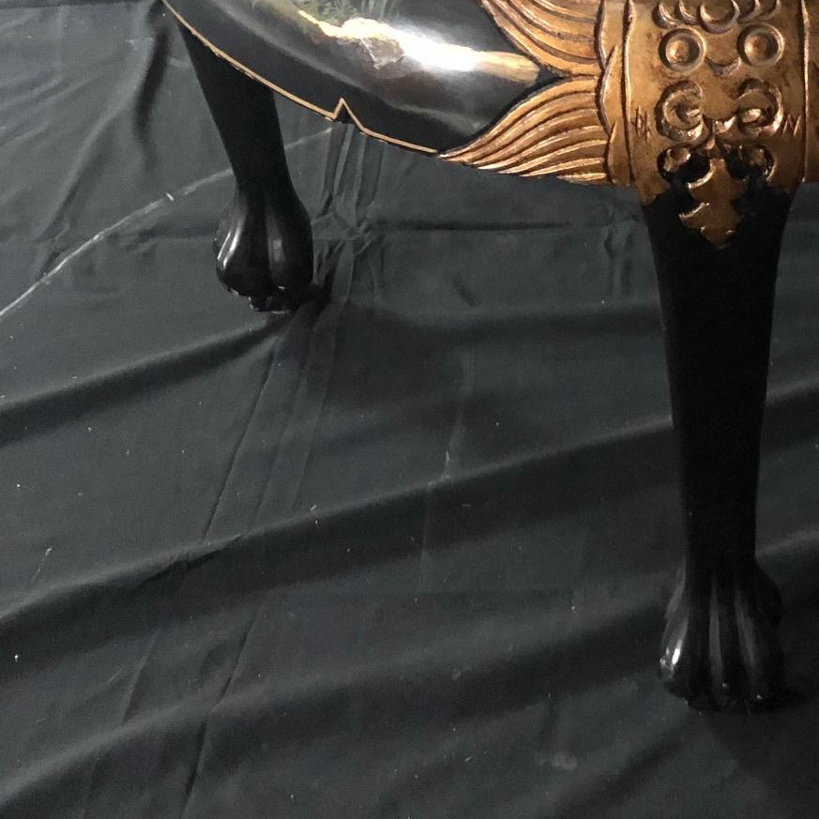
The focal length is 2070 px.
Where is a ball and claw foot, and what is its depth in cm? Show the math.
Pixel: (723, 639)
Edge pixels: (719, 567), (729, 710)
Size in pixels = sqrt((729 - 719)**2 + (710 - 567)**2) = 143 px
Actual size ~ 10.2 cm
Distance = focal length * actual size / size in pixels = 2070 * 10.2 / 143 = 147.7 cm
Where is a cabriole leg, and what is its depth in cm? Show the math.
Pixel: (720, 452)
Edge pixels: (724, 707), (754, 192)
Size in pixels = sqrt((754 - 724)**2 + (707 - 192)**2) = 516 px
Actual size ~ 32.9 cm
Distance = focal length * actual size / size in pixels = 2070 * 32.9 / 516 = 132.0 cm
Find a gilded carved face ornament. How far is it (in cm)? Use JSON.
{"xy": [709, 85], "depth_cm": 113.5}
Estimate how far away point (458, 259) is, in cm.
189.3
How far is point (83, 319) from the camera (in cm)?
182.7
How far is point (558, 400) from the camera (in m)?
1.742
